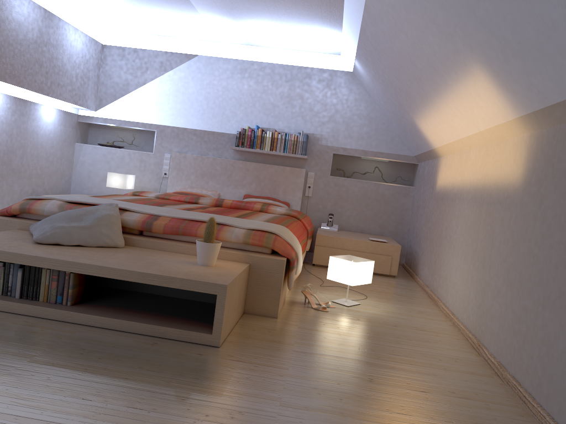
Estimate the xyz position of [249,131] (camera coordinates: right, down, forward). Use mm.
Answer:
(-399, -945, 5757)

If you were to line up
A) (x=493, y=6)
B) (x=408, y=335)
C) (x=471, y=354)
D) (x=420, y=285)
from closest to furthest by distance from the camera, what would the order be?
1. (x=493, y=6)
2. (x=471, y=354)
3. (x=408, y=335)
4. (x=420, y=285)

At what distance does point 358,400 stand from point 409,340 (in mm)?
998

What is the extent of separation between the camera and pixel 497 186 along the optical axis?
2.92 m

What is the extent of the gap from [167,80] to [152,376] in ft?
15.7

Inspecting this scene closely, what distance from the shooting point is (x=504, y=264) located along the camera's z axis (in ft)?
8.61

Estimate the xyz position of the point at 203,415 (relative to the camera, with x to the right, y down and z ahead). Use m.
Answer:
(-0.27, 0.70, 1.67)

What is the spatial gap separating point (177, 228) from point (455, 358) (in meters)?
1.79

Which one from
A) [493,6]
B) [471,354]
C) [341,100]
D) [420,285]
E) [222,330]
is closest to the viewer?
[493,6]

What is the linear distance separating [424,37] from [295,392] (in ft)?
7.31

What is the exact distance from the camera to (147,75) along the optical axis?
604 cm

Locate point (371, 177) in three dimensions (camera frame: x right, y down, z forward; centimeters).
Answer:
(110, -43, 614)

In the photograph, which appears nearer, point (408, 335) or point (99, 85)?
point (408, 335)

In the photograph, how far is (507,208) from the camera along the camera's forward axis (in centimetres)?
271

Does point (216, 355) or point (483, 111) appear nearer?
point (216, 355)

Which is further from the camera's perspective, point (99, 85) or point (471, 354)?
point (99, 85)

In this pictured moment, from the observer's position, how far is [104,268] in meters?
2.37

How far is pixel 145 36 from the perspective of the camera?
6.02 metres

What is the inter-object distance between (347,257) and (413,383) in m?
1.58

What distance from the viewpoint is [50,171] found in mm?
5710

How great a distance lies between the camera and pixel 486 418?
194 centimetres

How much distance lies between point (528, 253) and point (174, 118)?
183 inches

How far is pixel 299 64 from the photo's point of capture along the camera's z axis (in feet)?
19.2
